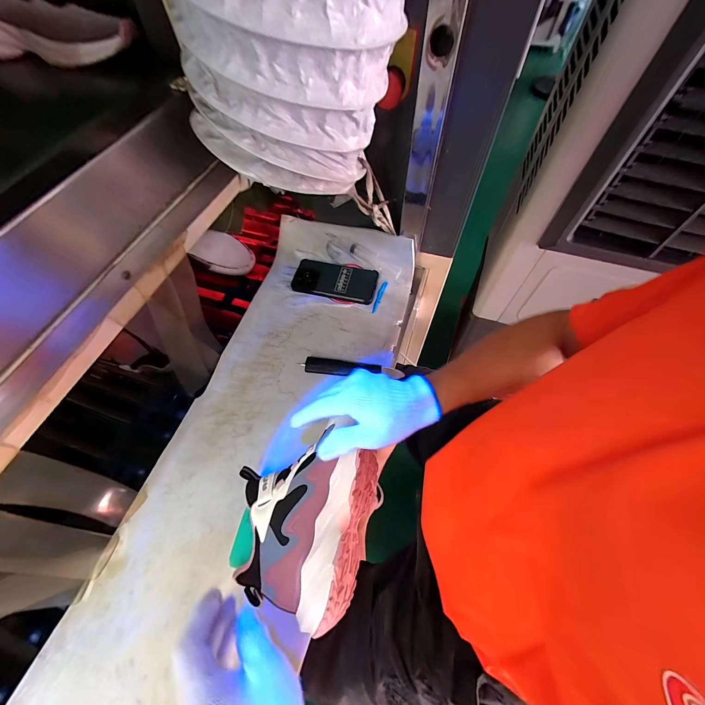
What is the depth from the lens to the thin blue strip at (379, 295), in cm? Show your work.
Edge pixels: (385, 281), (372, 313)
True size across the line of sight ≈ 6.8 cm
Size in the image = sqrt((385 - 372)^2 + (313 - 281)^2) = 35 px
Focal length ≈ 310 px
Depth = focal length * true size / size in the image = 310 * 6.8 / 35 = 60.2 cm
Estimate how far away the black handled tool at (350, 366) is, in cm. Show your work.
Edge pixels: (300, 364), (404, 375)
True size across the line of sight ≈ 18.2 cm
Size in the image = sqrt((404 - 300)^2 + (375 - 364)^2) = 105 px
Depth = focal length * true size / size in the image = 310 * 18.2 / 105 = 53.7 cm
